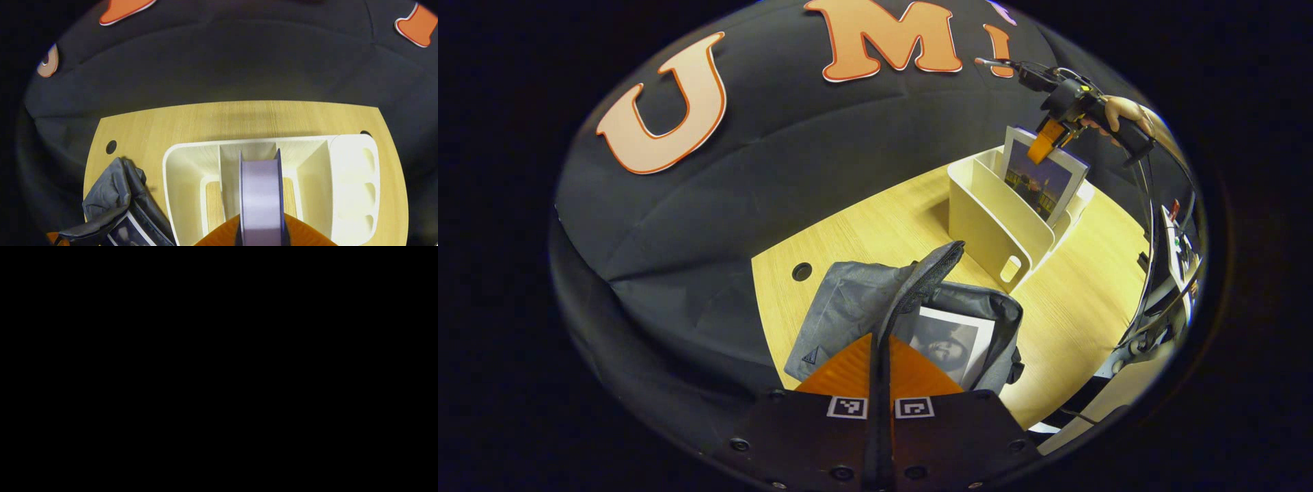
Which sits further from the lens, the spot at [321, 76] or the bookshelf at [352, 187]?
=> the spot at [321, 76]
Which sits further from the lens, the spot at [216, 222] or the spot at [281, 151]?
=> the spot at [216, 222]
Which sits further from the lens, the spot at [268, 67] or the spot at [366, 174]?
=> the spot at [268, 67]
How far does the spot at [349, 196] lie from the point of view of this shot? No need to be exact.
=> 18 cm
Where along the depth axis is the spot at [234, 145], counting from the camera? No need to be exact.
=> 23 cm
